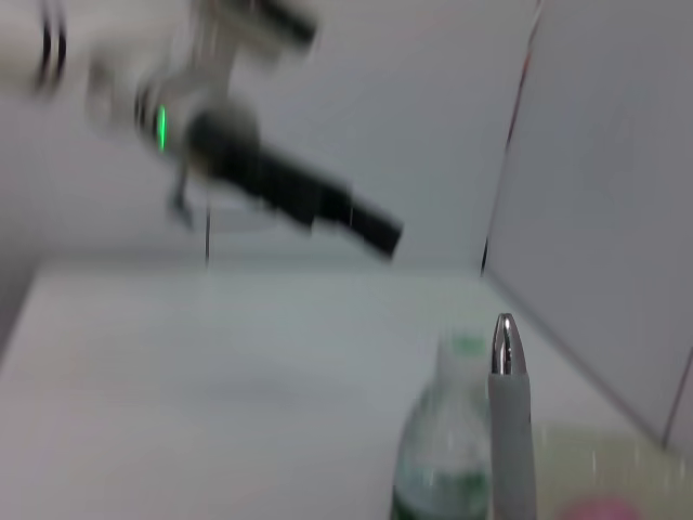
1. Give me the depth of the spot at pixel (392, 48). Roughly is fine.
Somewhere near 83 centimeters.
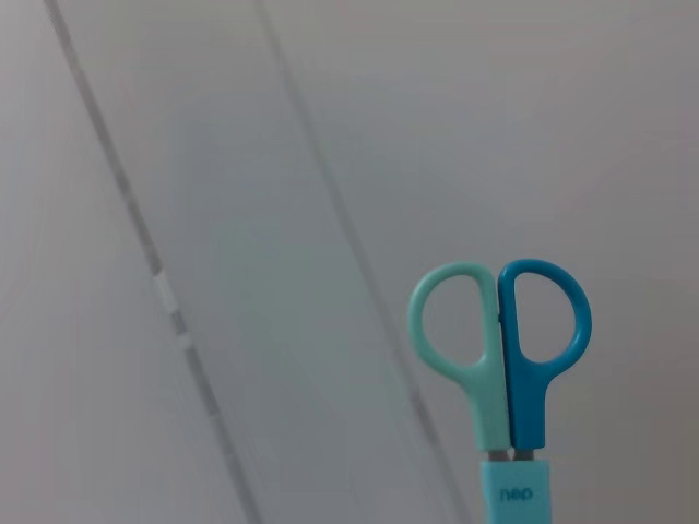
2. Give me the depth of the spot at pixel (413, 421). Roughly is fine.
Somewhere near 54 centimeters.
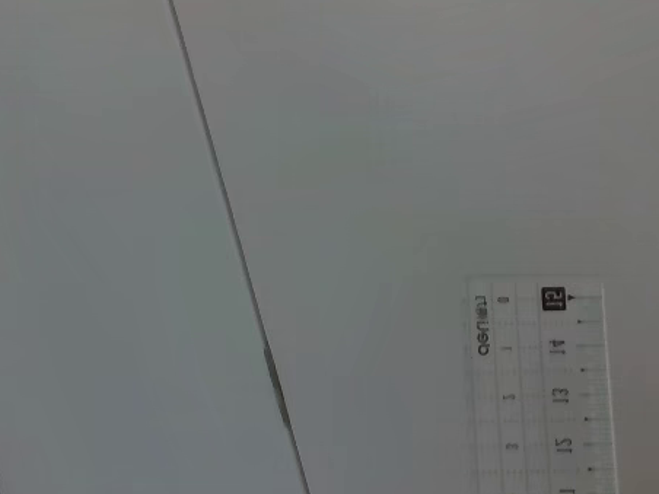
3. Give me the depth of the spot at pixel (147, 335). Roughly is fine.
Somewhere near 58 centimeters.
